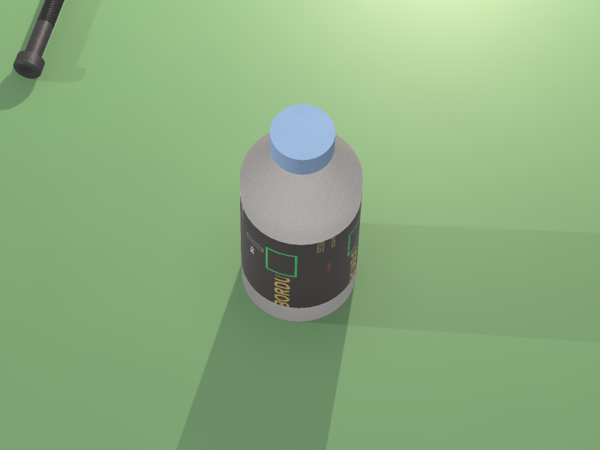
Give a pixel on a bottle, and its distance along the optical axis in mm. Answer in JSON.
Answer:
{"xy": [300, 217], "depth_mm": 1071}

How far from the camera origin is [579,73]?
1231 millimetres

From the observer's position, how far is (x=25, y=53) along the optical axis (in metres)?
1.214

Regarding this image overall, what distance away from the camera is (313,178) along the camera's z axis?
1062 mm

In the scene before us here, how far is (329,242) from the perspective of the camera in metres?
1.091

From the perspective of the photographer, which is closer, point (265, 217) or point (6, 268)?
point (265, 217)

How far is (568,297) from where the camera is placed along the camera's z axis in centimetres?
116.5

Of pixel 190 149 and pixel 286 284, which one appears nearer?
pixel 286 284

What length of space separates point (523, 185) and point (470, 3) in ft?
0.384

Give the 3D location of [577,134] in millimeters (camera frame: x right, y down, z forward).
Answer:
(146, -48, 1212)

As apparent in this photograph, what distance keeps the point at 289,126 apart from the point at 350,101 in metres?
0.170

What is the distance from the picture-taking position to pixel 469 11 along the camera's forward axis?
1250 millimetres

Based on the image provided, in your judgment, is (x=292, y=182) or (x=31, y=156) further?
(x=31, y=156)

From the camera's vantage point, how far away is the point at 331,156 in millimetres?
1060

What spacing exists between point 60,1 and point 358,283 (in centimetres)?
23.0

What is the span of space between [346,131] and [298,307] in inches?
4.58

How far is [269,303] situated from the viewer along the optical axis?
114.7 cm

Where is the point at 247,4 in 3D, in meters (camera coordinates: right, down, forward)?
(-0.028, -0.120, 1.250)
